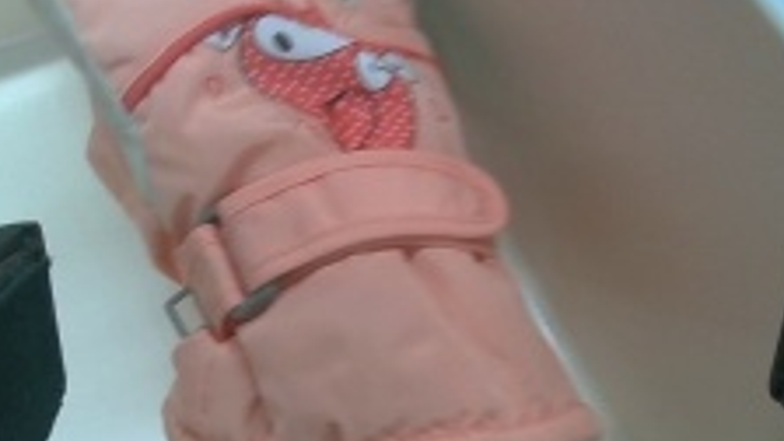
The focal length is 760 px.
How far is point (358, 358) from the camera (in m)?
0.143
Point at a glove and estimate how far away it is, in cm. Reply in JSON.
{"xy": [376, 407], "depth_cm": 14.1}
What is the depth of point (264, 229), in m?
0.151
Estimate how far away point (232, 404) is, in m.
0.149
